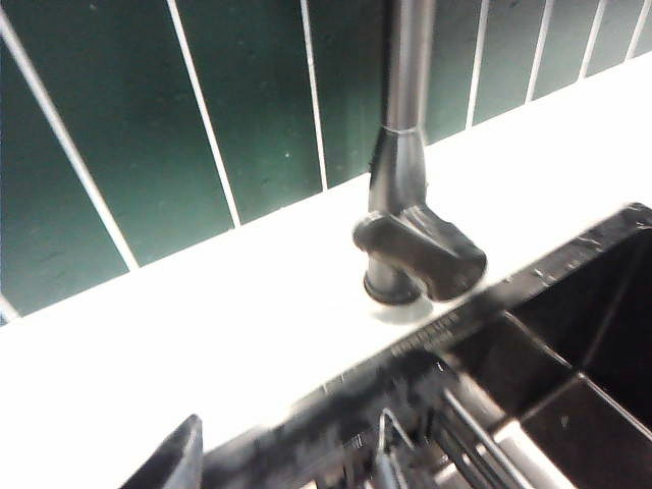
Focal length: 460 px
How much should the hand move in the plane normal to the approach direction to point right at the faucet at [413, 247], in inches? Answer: 1.9in to the right and 1.4in down.
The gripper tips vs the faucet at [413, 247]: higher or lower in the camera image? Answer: Lower.
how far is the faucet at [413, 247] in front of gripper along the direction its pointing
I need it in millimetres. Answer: Approx. 140mm.
